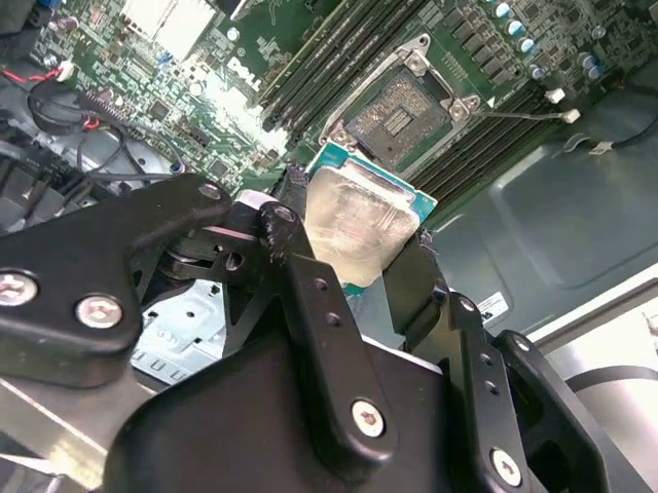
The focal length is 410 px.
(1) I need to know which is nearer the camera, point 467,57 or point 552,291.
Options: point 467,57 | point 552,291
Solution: point 552,291
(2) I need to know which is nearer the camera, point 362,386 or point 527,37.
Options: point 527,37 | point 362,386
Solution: point 362,386
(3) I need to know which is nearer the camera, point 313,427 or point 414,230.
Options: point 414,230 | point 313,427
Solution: point 313,427
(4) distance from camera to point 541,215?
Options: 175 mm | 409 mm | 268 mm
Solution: 268 mm
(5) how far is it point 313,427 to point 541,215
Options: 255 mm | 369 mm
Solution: 255 mm
